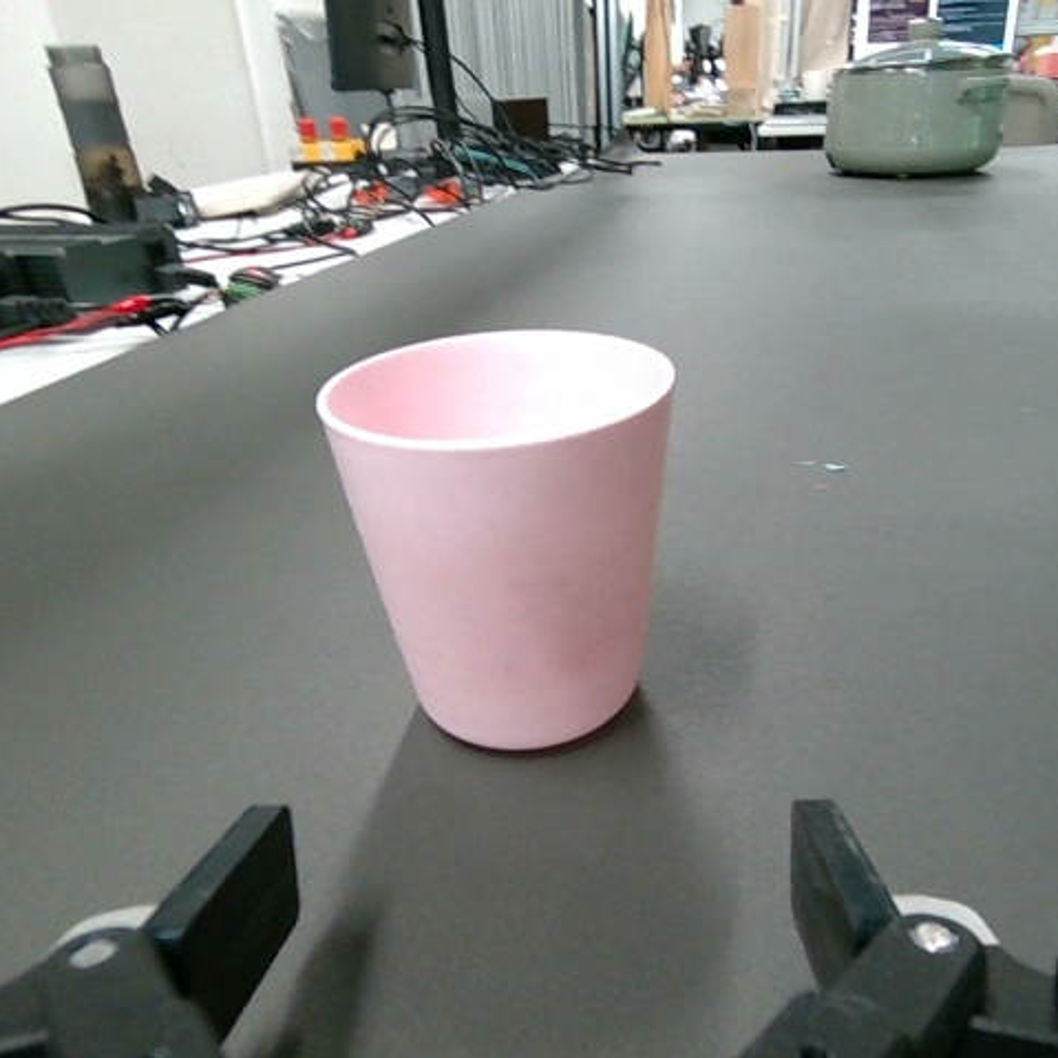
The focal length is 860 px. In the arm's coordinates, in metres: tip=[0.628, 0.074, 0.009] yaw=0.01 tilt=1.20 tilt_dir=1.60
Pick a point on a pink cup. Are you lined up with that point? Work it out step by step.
Pink cup: pixel (500, 458)
Going straight down, the gripper lands at: (552, 884)
Gap right in the picture: about -0.003 m
Gap up in the picture: about 0.024 m
Picture right, in the arm's axes = (cos(yaw), sin(yaw)) = (cos(0.01), sin(0.01)) = (1.000, 0.010)
Picture up, in the arm's axes = (-sin(yaw), cos(yaw)) = (-0.010, 1.000)
Move = gap right * picture right + gap up * picture up = -0.003 * (1.000, 0.010) + 0.024 * (-0.010, 1.000) = (-0.003, 0.024) m
Target = tip + move = (0.628, 0.074) + (-0.003, 0.024) = (0.625, 0.098) m
Distance to move = sqrt((-0.003)^2 + 0.024^2) = 0.024 m
Lined up (within 0.02 m)? 0.024 >= 0.02, so no
